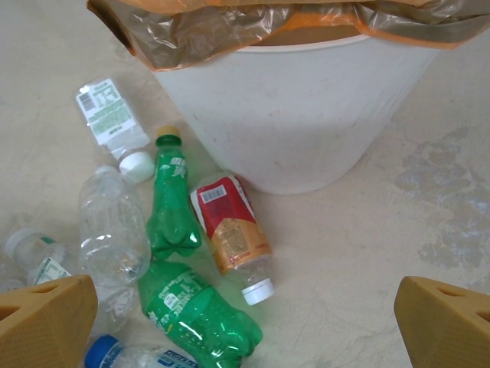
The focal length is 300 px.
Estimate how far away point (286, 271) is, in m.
0.328
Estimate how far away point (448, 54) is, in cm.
40.0
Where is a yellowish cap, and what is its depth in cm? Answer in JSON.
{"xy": [169, 129], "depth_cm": 37.0}
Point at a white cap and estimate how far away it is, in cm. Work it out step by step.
Location: (259, 291)
Edge pixels: (245, 298), (272, 285)
Apparent size = sqrt((272 - 245)^2 + (298 - 285)^2) = 30 px
Actual size: about 2.9 cm
Distance from the camera = focal length * actual size / apparent size = 300 * 2.9 / 30 = 29.0 cm
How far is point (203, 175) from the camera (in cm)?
38.1
